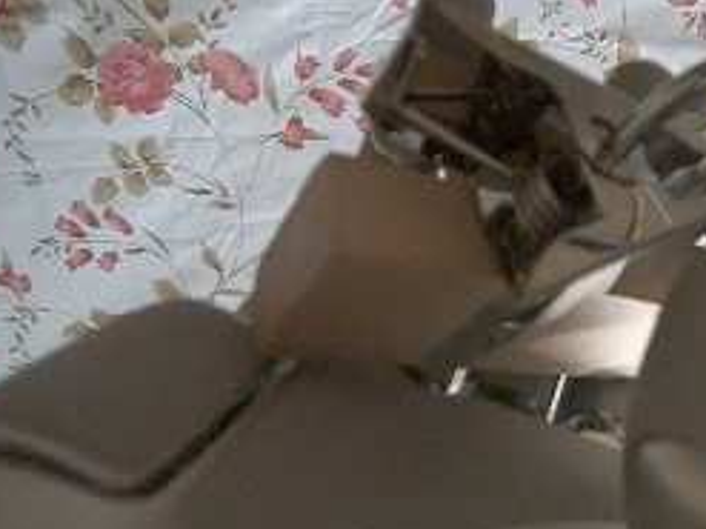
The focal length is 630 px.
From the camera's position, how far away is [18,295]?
24.09 inches

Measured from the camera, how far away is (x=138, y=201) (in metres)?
0.563

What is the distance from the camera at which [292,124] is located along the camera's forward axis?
20.61 inches

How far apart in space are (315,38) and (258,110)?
0.225ft

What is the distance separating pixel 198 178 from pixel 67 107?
0.094 metres

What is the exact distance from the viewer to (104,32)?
495 mm

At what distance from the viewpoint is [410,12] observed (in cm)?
47.4

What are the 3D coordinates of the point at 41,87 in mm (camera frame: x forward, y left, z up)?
(516, 206, 115)

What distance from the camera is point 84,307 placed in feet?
2.023

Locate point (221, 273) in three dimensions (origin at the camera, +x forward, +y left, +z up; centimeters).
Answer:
(59.5, 10.4, -0.7)

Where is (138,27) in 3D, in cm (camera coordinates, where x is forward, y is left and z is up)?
(49.0, 13.8, 15.1)

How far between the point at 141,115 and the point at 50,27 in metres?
0.072

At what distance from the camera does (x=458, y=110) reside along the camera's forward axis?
0.345 ft

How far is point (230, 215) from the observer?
566 millimetres

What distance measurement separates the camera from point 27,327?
62.9cm
